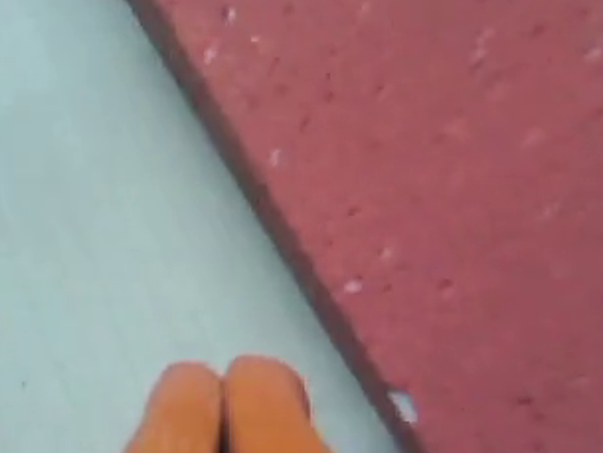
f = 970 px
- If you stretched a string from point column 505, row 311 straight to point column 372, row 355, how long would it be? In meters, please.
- 0.020 meters.
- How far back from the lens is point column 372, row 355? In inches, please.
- 5.7 inches.
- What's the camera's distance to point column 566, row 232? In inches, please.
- 5.8 inches.
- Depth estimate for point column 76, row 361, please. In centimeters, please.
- 18.3 centimeters.
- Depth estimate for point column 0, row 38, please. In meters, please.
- 0.182 meters.
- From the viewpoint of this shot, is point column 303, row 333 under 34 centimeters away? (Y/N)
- Y.
